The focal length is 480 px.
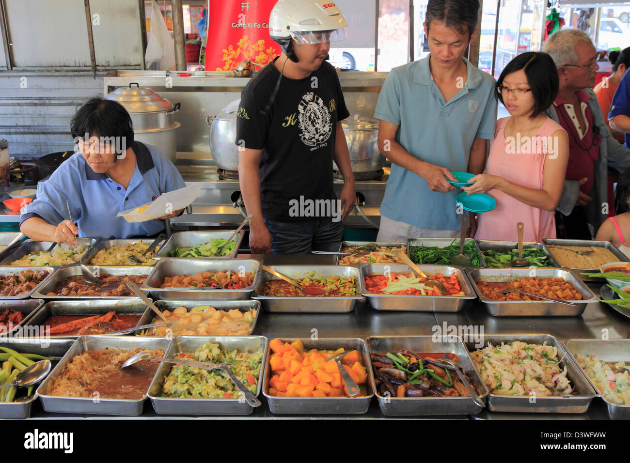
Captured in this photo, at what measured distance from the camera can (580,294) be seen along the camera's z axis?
6.45 ft

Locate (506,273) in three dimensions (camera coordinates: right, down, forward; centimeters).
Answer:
(85, 19, 214)

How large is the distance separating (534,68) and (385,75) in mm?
1718

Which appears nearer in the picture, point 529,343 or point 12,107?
point 529,343

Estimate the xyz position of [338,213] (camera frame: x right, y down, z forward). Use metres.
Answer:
(0.14, -0.11, 2.92)

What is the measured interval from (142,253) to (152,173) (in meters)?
0.47

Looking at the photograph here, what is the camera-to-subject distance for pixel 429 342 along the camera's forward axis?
1.71 metres

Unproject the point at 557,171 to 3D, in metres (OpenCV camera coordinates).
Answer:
(1.25, -0.31, 2.50)

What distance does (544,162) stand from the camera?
2.55 metres

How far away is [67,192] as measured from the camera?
2.52 meters

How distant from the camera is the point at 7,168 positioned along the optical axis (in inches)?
143

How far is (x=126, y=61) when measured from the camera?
5035 mm

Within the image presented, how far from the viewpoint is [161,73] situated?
4250 millimetres

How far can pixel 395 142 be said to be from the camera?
278 cm

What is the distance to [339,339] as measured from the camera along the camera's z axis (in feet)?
5.59

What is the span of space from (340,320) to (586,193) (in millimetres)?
2359

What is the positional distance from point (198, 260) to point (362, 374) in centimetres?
104

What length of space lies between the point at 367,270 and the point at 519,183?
1076mm

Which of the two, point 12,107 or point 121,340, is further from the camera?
point 12,107

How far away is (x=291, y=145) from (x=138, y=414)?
1647 mm
